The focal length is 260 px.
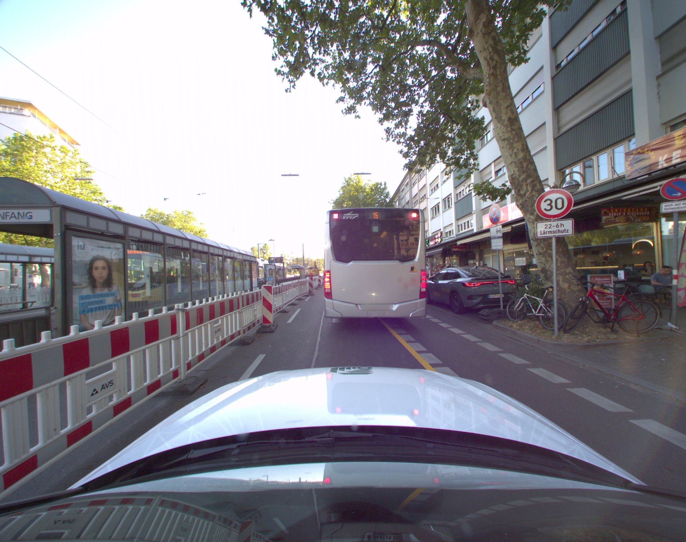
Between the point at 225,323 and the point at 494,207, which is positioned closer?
the point at 225,323

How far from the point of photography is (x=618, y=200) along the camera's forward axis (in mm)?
8542

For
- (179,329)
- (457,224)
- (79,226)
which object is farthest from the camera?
(457,224)

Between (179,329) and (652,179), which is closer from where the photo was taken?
(179,329)

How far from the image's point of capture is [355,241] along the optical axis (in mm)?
6204

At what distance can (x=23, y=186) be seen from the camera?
4.34 meters

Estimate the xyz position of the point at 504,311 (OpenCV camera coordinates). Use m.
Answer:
(4.40, 1.16, 7.22)

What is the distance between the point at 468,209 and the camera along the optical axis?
20.3m

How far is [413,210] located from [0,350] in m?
7.33

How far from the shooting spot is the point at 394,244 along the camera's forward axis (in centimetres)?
617

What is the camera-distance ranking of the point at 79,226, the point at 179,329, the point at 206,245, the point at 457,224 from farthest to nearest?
the point at 457,224 → the point at 206,245 → the point at 79,226 → the point at 179,329

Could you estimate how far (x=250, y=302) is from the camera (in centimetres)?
660

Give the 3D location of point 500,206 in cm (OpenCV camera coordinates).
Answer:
(418, -170, 704)

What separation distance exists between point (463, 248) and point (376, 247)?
1635cm

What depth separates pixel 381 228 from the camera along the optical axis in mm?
6249

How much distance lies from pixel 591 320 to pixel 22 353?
9.94 metres

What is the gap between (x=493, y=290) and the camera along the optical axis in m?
8.05

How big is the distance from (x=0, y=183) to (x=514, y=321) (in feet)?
35.0

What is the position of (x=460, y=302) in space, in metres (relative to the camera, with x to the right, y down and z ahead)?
(3.73, 1.08, 8.51)

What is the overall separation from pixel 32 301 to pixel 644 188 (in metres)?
25.2

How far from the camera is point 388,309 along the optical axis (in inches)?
242

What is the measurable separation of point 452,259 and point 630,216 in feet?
51.8

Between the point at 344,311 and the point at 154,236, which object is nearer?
the point at 344,311
